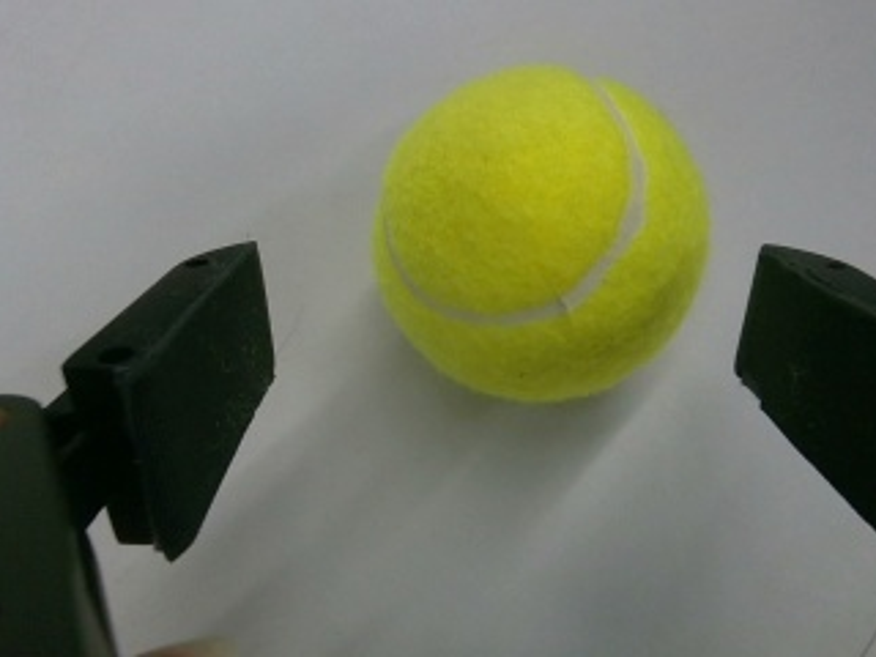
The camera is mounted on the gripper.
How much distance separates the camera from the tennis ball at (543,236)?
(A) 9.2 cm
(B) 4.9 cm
A
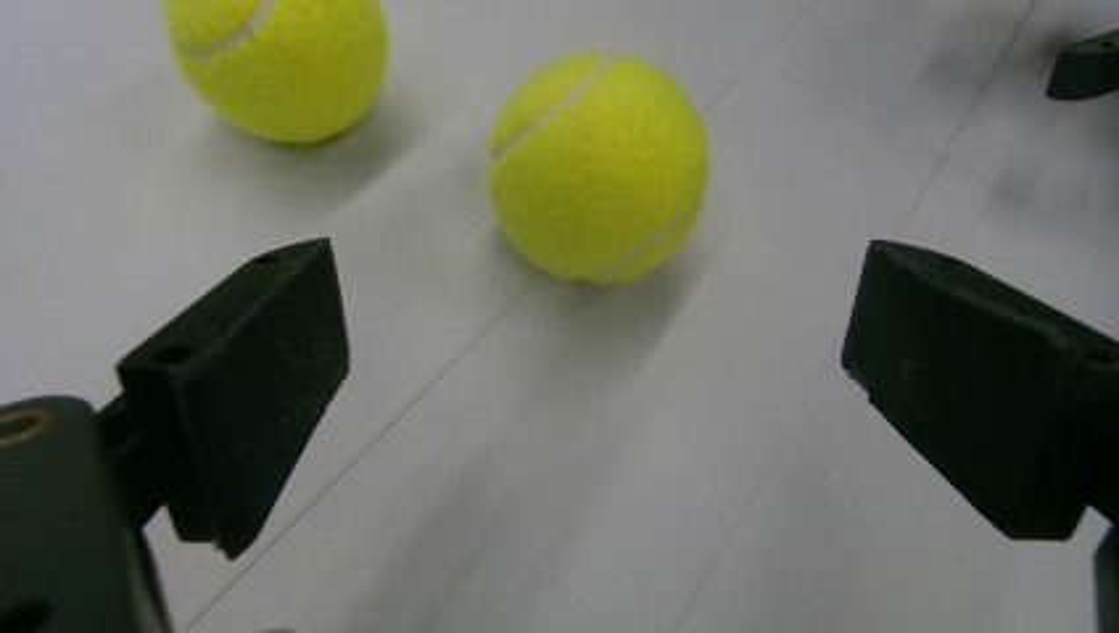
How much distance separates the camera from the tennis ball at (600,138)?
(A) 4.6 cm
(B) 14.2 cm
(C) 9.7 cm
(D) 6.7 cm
B
